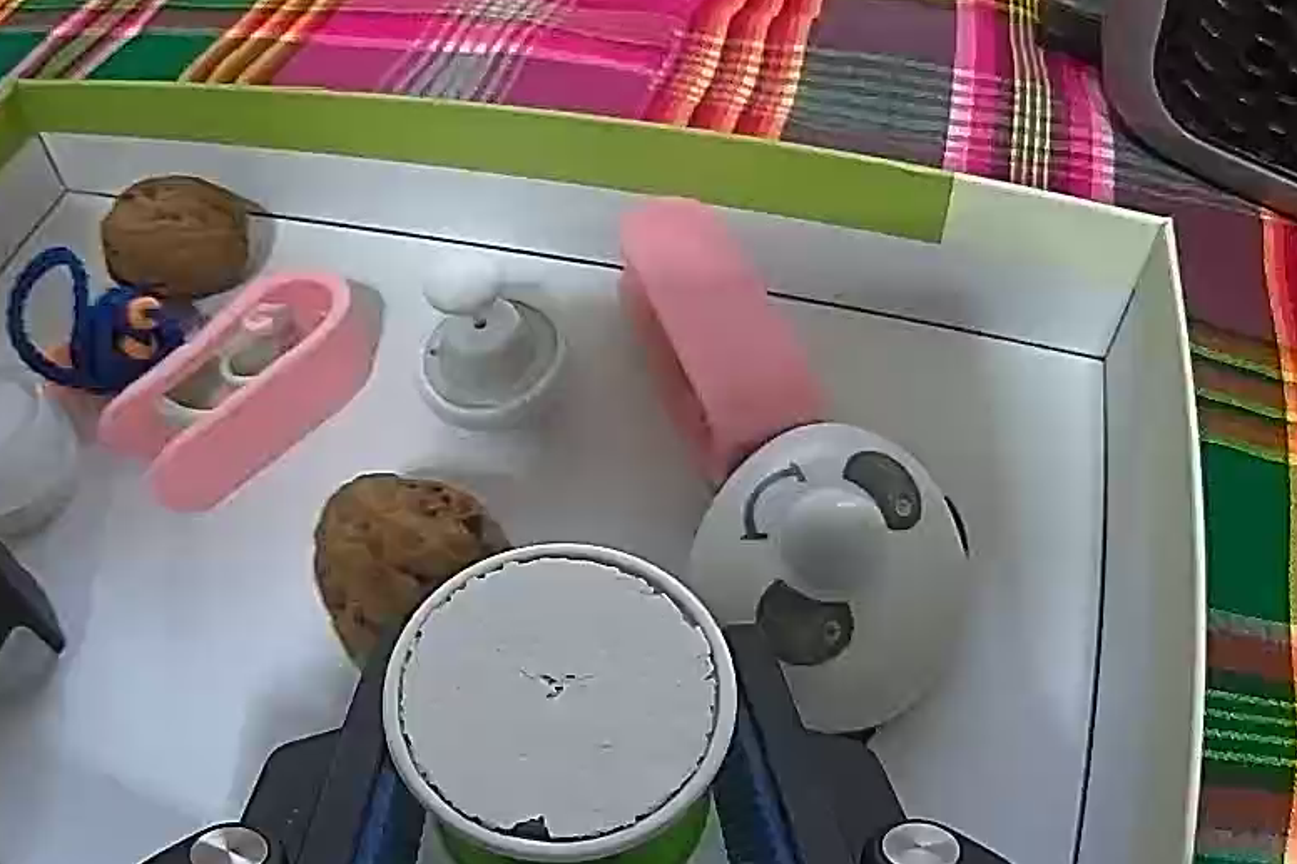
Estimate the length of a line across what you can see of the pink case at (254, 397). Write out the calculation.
True span ~ 2.6 cm
Endpoints: (199, 333), (294, 443)
Span in pixels = sqrt((294 - 199)**2 + (443 - 333)**2) = 145 px
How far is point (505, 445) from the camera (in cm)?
17.1
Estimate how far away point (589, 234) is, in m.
0.19
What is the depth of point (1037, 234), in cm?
15.5
